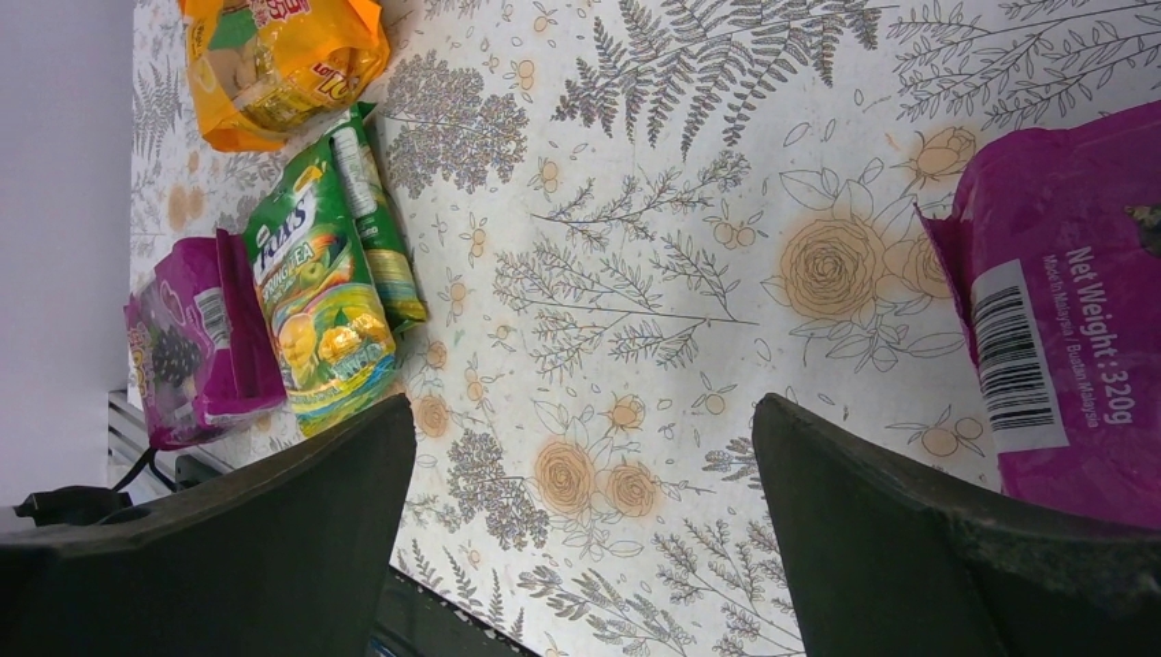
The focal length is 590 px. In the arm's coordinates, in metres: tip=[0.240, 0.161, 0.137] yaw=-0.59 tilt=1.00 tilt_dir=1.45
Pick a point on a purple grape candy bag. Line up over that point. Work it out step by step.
Purple grape candy bag: pixel (1046, 240)
Going straight down, the gripper lands at: (761, 370)
Error right in the picture: about 0.096 m
Error up in the picture: about 0.042 m
Picture right, in the arm's axes = (cos(yaw), sin(yaw)) = (cos(-0.59), sin(-0.59)) = (0.831, -0.556)
Picture up, in the arm's axes = (-sin(yaw), cos(yaw)) = (0.556, 0.831)
Move = error right * picture right + error up * picture up = 0.096 * (0.831, -0.556) + 0.042 * (0.556, 0.831) = (0.103, -0.018) m
Goal = tip + move = (0.240, 0.161) + (0.103, -0.018) = (0.343, 0.143) m
Distance to move = sqrt(0.103^2 + (-0.018)^2) = 0.105 m
Lined up to begin with (within 0.02 m)? 0.105 >= 0.02, so no
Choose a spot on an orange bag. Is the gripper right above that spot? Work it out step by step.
Orange bag: pixel (288, 55)
Going straight down, the gripper lands at: (761, 370)
Error right in the picture: about -0.270 m
Error up in the picture: about 0.184 m
Picture right, in the arm's axes = (cos(yaw), sin(yaw)) = (cos(-0.59), sin(-0.59)) = (0.831, -0.556)
Picture up, in the arm's axes = (-sin(yaw), cos(yaw)) = (0.556, 0.831)
Move = error right * picture right + error up * picture up = -0.270 * (0.831, -0.556) + 0.184 * (0.556, 0.831) = (-0.122, 0.303) m
Goal = tip + move = (0.240, 0.161) + (-0.122, 0.303) = (0.118, 0.464) m
Distance to move = sqrt((-0.122)^2 + 0.303^2) = 0.327 m
Lined up (within 0.02 m)? 0.327 >= 0.02, so no
